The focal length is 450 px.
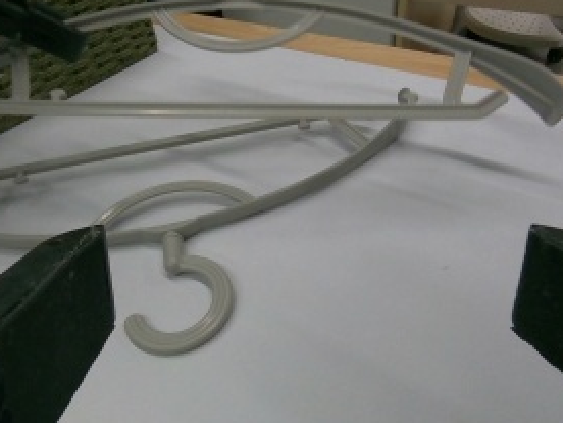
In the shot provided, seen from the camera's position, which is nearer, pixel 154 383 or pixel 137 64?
pixel 154 383

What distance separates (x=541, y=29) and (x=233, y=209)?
1.80m

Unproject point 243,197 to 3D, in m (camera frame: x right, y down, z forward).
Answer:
(-0.027, -0.010, 0.317)

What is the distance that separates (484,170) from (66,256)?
1.029 ft

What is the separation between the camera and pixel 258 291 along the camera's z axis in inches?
10.29

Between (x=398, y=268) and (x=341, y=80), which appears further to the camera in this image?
(x=341, y=80)

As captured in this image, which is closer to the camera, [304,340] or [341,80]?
[304,340]

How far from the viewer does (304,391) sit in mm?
215

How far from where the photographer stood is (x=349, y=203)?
12.22 inches

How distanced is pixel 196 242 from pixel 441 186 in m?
0.17

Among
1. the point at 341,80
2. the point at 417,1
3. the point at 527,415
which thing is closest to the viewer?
the point at 527,415

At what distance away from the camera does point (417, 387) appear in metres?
0.21

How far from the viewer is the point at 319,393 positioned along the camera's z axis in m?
0.21

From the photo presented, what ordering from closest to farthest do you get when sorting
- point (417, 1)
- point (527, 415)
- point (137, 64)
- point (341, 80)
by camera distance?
1. point (527, 415)
2. point (341, 80)
3. point (137, 64)
4. point (417, 1)

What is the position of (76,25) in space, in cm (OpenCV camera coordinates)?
(-14.9, -13.5, 31.9)

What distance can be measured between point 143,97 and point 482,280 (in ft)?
1.19

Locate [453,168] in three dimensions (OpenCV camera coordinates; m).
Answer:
(0.127, -0.031, 0.329)

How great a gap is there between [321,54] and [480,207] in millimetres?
312

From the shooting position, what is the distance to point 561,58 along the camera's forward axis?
1.67 meters

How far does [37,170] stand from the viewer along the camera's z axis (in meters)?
0.36

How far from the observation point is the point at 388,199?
311mm

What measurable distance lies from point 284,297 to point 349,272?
4.2 cm

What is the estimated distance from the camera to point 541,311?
0.288 ft
